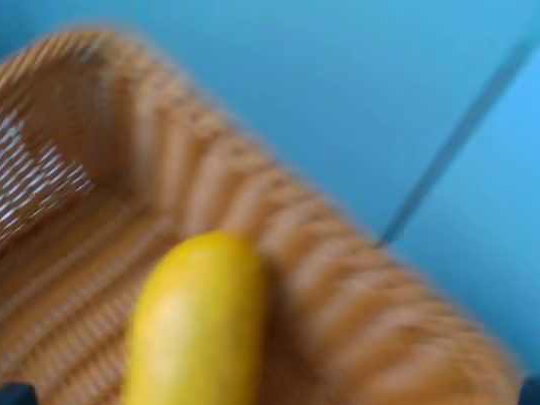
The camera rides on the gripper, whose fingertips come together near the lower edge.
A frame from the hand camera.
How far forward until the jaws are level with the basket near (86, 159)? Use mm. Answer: Something like 252 millimetres.
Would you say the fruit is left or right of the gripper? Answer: Left!
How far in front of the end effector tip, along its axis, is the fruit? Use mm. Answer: About 137 millimetres, forward only.
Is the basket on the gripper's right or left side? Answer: The basket? left.
